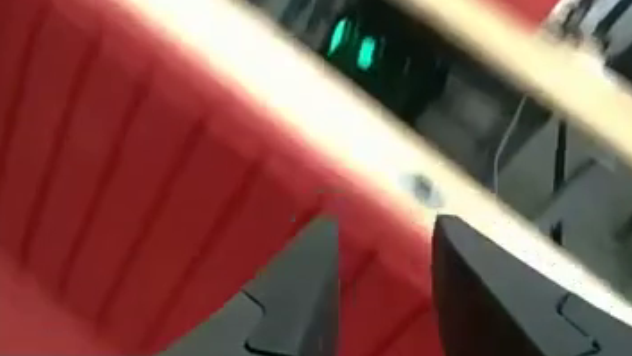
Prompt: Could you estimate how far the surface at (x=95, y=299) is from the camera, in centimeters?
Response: 35.5

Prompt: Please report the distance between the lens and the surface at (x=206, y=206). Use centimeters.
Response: 29.2

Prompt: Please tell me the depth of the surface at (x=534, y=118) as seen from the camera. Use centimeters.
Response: 235.3

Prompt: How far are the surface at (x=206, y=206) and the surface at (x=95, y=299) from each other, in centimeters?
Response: 11.6

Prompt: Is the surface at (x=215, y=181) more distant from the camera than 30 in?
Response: no

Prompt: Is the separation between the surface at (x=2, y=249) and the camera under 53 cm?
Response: yes

